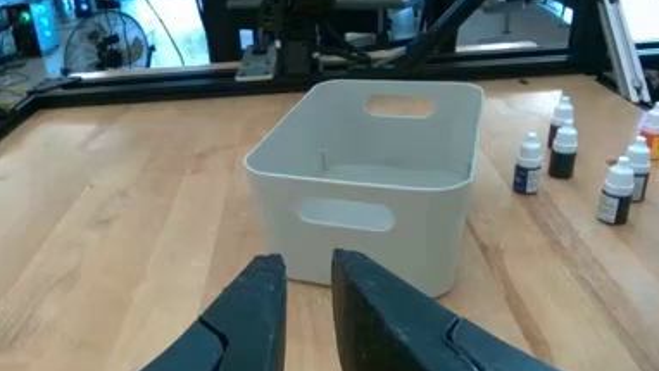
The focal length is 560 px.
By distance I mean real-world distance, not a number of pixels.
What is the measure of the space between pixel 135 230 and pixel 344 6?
0.658 m

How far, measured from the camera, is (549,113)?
638 mm

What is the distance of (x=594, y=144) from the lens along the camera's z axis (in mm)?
564

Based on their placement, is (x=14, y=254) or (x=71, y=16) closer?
(x=14, y=254)

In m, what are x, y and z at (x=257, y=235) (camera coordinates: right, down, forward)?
(-0.057, 0.039, 0.432)

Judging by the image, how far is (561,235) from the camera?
0.425 meters

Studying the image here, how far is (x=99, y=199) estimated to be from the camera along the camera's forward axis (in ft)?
1.616

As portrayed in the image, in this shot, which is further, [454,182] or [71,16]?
[71,16]

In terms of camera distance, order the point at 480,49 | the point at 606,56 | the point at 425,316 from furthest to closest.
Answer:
the point at 480,49
the point at 606,56
the point at 425,316

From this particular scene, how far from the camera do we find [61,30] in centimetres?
378.7

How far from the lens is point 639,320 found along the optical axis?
0.345 m

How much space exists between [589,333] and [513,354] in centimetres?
30.1

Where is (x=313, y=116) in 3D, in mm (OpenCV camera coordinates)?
(-15, -58, 473)

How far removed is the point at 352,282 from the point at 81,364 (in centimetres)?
28.0

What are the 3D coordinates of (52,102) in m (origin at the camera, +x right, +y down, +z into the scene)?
(-0.387, -0.116, 0.734)

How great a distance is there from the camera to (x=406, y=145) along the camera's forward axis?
0.498 meters

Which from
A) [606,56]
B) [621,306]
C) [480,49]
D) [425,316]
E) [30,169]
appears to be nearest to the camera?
[425,316]

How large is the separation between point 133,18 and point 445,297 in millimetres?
3388

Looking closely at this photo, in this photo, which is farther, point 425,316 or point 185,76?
point 185,76

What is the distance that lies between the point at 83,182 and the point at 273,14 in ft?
1.056

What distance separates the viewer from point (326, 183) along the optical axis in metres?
0.326

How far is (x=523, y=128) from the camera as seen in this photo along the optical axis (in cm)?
60.5

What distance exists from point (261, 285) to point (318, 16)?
689 millimetres
